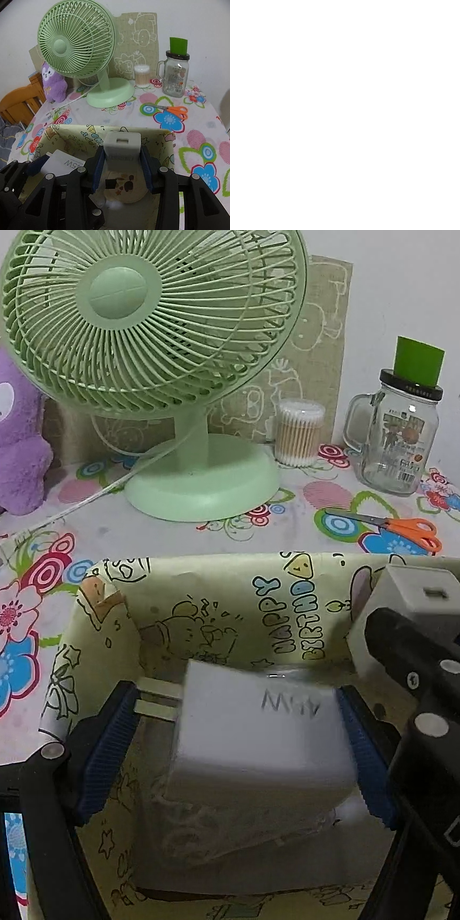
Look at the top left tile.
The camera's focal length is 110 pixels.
**Question:** What distance separates the smaller white plug adapter at [122, 146] from the green fan at [75, 42]? In centimeters, please. Digits only.
**Answer:** 20.5

**Question:** What distance separates the point at [165, 102] from the yellow cartoon box at [70, 136]? In centimeters, please. Digits only.
**Answer:** 27.4

**Question:** What distance separates the point at [184, 94] from the flowered counter at [202, 141]? In centimeters, please. Digits only.
**Answer:** 18.8

**Question:** What distance separates the point at [131, 83] from the point at [100, 164]? In centimeters, please. Digits only.
**Answer:** 37.4

**Question:** What distance separates the point at [175, 73] from the point at [195, 121]? In centimeters, please. Digits only.
**Answer:** 14.7

**Question:** Which of the two, the point at [184, 94] or the flowered counter at [202, 141], is further from the camera?
**Answer:** point at [184, 94]

**Question:** Could you estimate how far the smaller white plug adapter at [122, 146] is from the camera? In centimeters, please. Digits only.
**Answer:** 10.6

